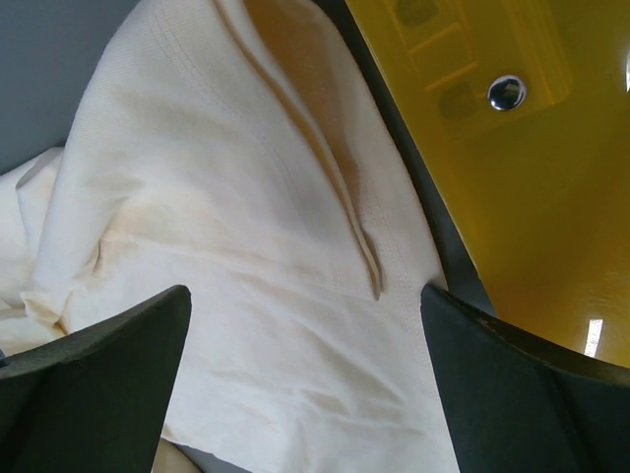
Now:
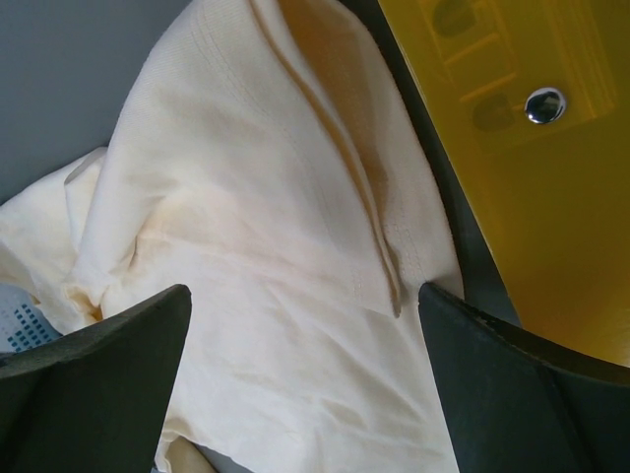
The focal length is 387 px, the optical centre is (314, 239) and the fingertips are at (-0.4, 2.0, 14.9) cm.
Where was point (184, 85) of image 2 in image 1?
[144, 83]
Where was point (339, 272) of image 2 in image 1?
[317, 262]
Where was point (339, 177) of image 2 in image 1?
[311, 171]
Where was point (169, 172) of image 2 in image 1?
[132, 173]
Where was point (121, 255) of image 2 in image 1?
[84, 260]
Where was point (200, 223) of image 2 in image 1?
[168, 222]
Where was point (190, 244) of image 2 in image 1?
[158, 245]
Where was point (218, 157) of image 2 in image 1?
[183, 155]
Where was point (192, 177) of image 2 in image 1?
[157, 177]
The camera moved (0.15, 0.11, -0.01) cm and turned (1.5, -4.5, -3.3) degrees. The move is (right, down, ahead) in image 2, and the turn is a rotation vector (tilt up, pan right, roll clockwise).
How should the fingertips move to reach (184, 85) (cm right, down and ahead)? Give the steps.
Same point in image 1: (144, 83)
Lens distortion: small
Without the rotation = (144, 83) rotated by (-1.5, 4.5, 3.3) degrees = (189, 91)
Parallax in y = 91 − 85 = 6 px, too small to triangulate
Depth by eye ≈ 12.9 cm
Right of the camera = (x − centre x) × depth / focal length = (184 − 314) × 12.9 / 387 = -4.3 cm
Down from the camera = (y − centre y) × depth / focal length = (85 − 239) × 12.9 / 387 = -5.1 cm
From the fingertips = (right, down, depth) − fingertips = (-4.3, -5.1, 12.9) − (-0.4, 2.0, 14.9) = (-3.9, -7.1, -2.0) cm
Between the fingers? no
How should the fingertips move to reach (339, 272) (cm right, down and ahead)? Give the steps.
Same point in image 1: (317, 262)
Lens distortion: small
Without the rotation = (317, 262) rotated by (-1.5, 4.5, 3.3) degrees = (346, 273)
Parallax in x = 346 − 339 = 7 px, too small to triangulate
Depth by eye ≈ 16.4 cm
Right of the camera = (x − centre x) × depth / focal length = (339 − 314) × 16.4 / 387 = 1.1 cm
Down from the camera = (y − centre y) × depth / focal length = (272 − 239) × 16.4 / 387 = 1.4 cm
From the fingertips = (right, down, depth) − fingertips = (1.1, 1.4, 16.4) − (-0.4, 2.0, 14.9) = (1.5, -0.6, 1.5) cm
Between the fingers? maybe
